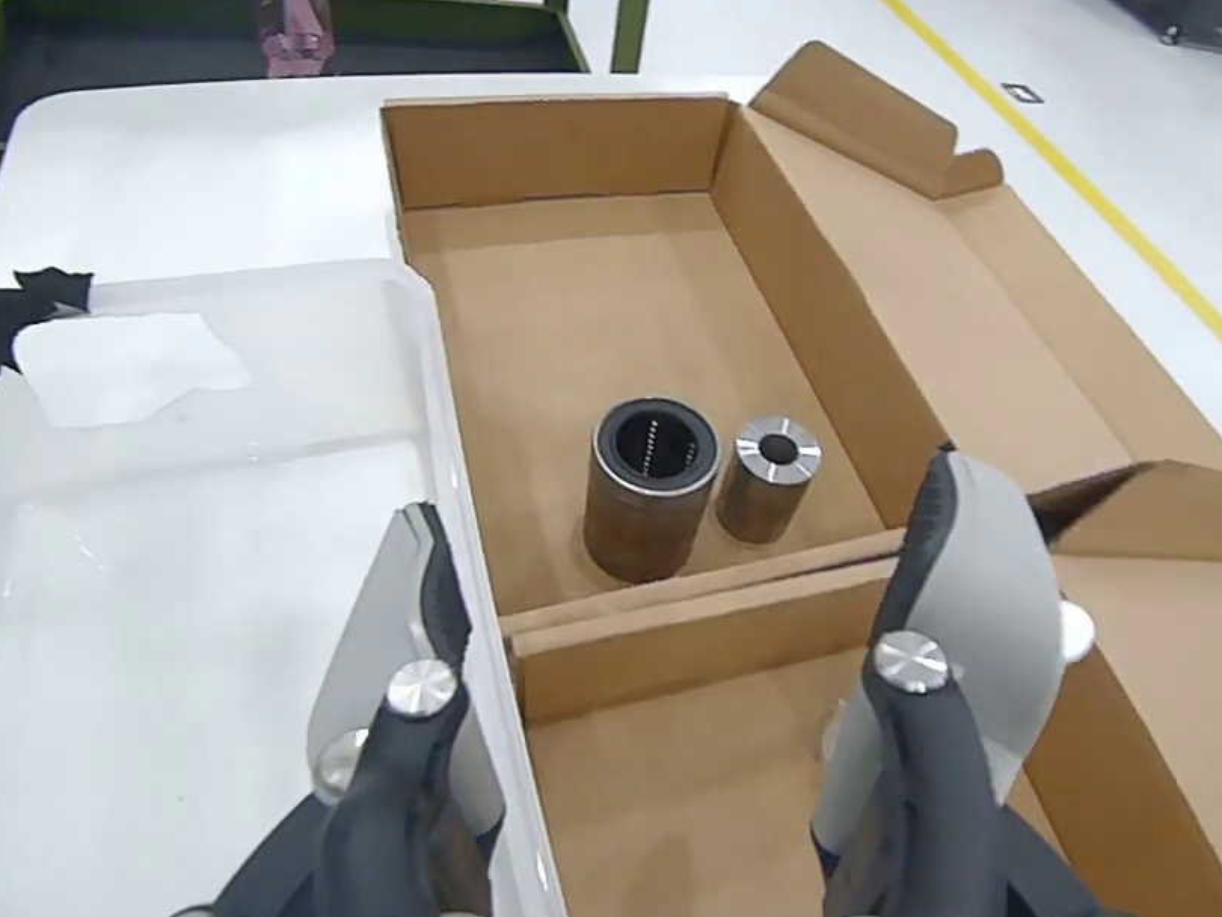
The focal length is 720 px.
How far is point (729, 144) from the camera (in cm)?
47.4
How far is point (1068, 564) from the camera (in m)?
0.302
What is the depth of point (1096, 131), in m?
2.194
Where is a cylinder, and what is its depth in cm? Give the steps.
Position in the image: (653, 448)
Endpoints: (588, 478), (707, 502)
Size in pixels = sqrt((707 - 588)^2 + (502 - 478)^2) = 121 px
Actual size ≈ 4.8 cm
Distance from the camera = focal length * actual size / size in pixels = 720 * 4.8 / 121 = 28.6 cm
